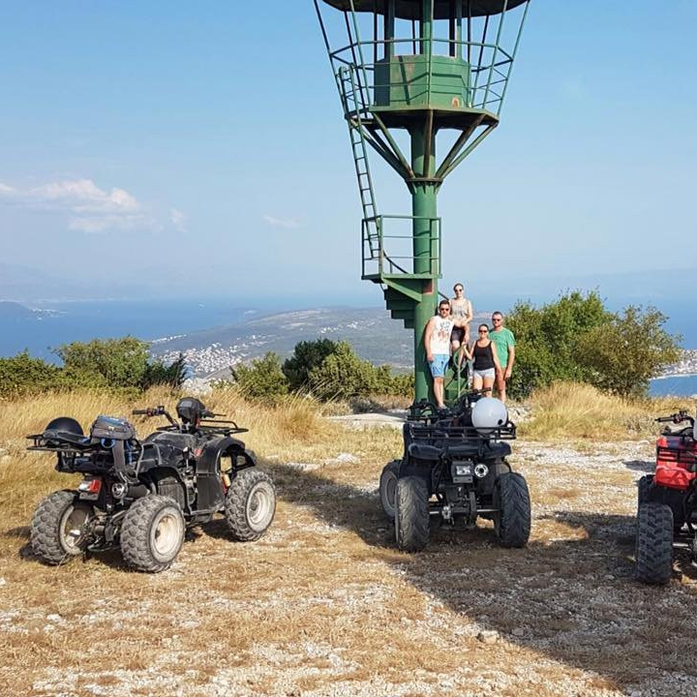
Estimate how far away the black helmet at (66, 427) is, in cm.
767.2
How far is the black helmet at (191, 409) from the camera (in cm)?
868.0
